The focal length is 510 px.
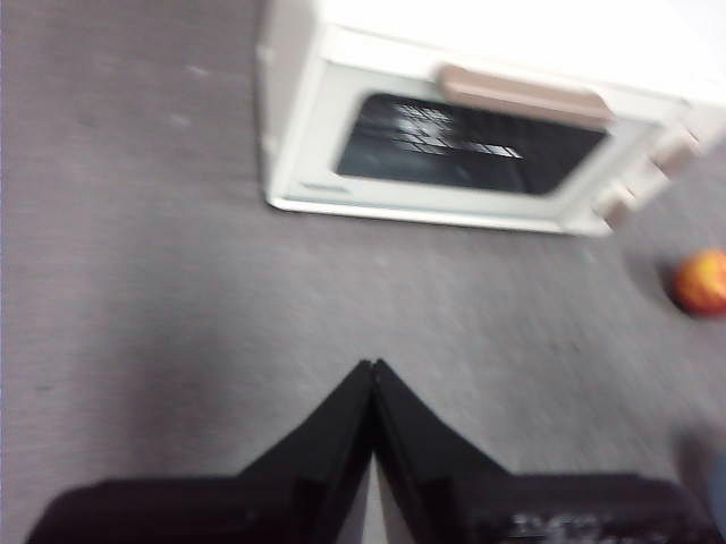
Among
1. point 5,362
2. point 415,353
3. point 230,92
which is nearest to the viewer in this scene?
point 5,362

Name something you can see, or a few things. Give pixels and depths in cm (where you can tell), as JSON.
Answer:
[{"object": "oven", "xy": [475, 137]}, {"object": "apple", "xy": [701, 282], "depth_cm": 55.3}]

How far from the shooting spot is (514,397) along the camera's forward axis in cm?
44.4

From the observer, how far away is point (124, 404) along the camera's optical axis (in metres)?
0.342

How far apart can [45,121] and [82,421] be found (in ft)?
0.886

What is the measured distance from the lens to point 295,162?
1.320 feet

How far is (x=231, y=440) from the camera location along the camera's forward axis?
351mm

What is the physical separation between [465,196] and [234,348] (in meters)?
0.246

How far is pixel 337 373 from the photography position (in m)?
0.403

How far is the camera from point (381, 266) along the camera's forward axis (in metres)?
0.477

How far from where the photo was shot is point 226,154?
0.491m

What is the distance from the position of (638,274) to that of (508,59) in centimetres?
35.7

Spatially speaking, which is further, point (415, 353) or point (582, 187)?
point (582, 187)

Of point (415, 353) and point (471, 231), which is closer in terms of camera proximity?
point (415, 353)

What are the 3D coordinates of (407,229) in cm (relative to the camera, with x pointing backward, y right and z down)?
(-51.4, 3.6, -4.3)

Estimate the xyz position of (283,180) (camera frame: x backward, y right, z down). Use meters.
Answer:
(-0.420, -0.072, -0.075)

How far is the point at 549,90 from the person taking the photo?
35.8 centimetres

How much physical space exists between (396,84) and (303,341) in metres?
0.205
